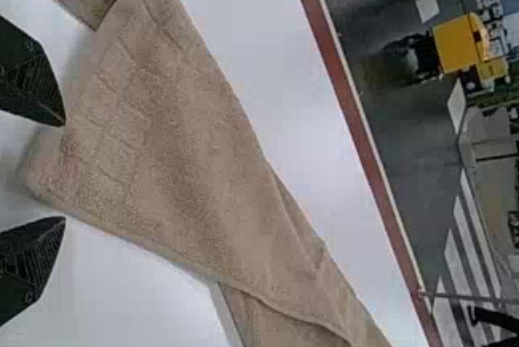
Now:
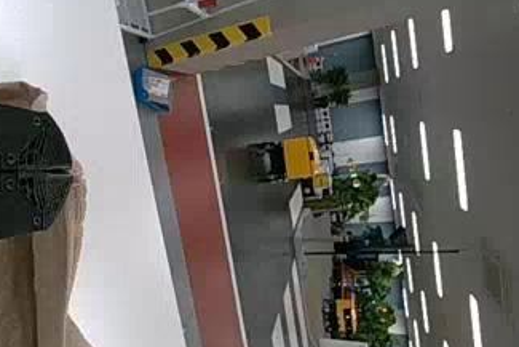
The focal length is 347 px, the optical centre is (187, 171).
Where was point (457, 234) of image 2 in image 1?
out of view
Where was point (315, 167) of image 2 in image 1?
[484, 50]
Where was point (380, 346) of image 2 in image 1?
out of view
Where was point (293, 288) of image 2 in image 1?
[464, 202]
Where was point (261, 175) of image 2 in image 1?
[406, 77]
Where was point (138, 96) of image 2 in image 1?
hidden
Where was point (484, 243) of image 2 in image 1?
out of view
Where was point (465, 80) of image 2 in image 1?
out of view
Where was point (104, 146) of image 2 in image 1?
[275, 27]
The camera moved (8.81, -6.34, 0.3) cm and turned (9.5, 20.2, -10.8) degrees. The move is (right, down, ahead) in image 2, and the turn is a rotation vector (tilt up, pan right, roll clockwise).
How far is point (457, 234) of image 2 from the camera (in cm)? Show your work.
In image 1: out of view, so can't triangulate
Depth ≈ 593.9 cm
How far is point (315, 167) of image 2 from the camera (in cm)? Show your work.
In image 1: (484, 50)
Lens distortion: small
Without the rotation = (484, 50) rotated by (-9.5, -20.2, 10.8) degrees = (319, 163)
Disparity in x = 319 - 315 = 4 px, too small to triangulate
Depth ≈ 460.4 cm
